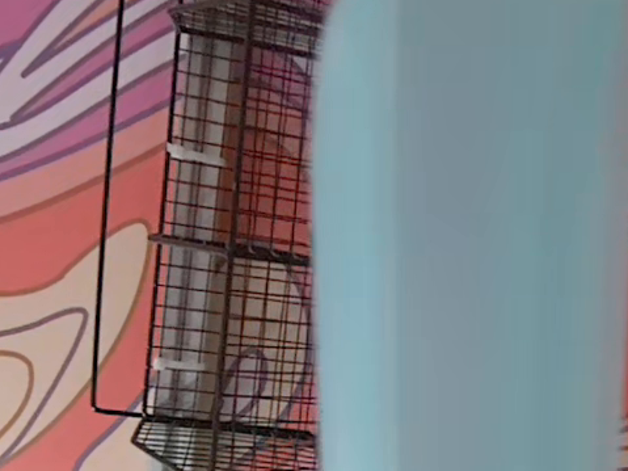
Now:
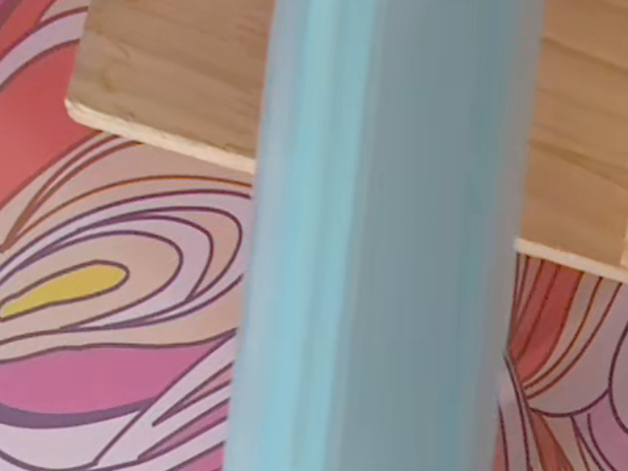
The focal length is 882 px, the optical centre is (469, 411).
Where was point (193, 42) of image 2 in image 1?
out of view
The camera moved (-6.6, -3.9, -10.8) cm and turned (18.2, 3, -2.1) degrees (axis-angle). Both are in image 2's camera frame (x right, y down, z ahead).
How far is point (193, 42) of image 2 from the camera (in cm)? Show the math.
Match in image 1: out of view, so can't triangulate
Depth: about 30.4 cm
